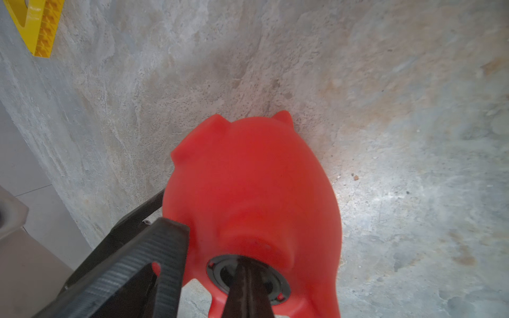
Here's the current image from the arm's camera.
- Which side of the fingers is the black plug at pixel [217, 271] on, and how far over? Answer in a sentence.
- The arm's lateral step to align the jaws with the black plug at pixel [217, 271] is 15 mm to the left.
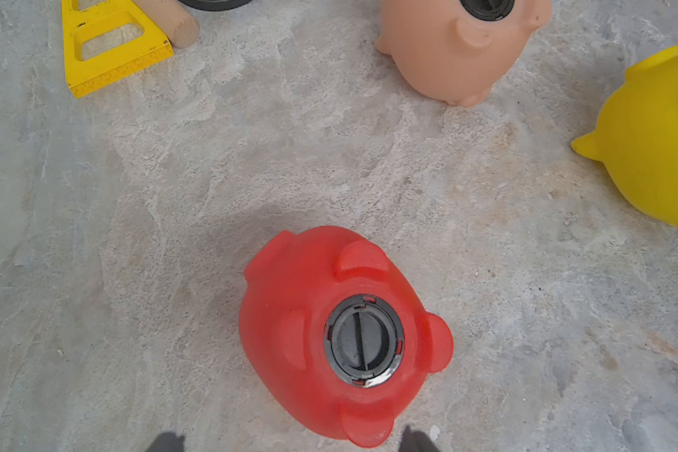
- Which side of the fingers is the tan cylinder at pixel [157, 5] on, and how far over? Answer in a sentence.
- The arm's lateral step to align the jaws with the tan cylinder at pixel [157, 5] is 122 mm to the left.
